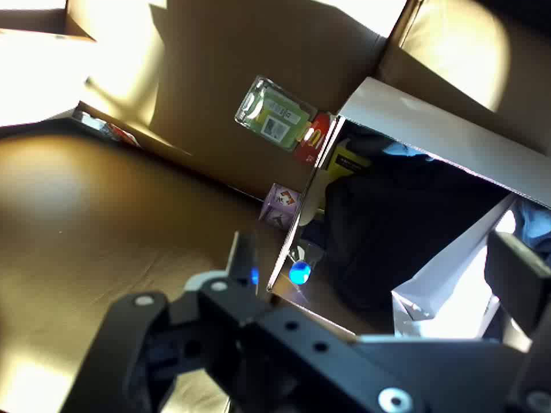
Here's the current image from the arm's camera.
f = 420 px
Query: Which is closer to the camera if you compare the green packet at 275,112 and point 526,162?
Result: Point 526,162 is nearer.
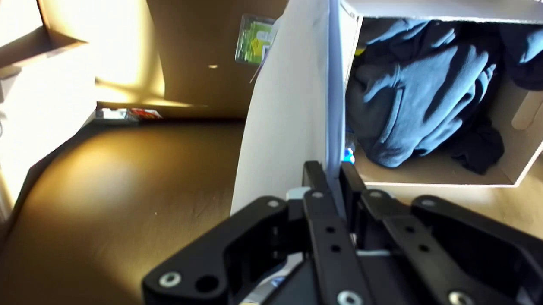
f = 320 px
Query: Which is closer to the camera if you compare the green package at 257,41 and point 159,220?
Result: Point 159,220 is nearer.
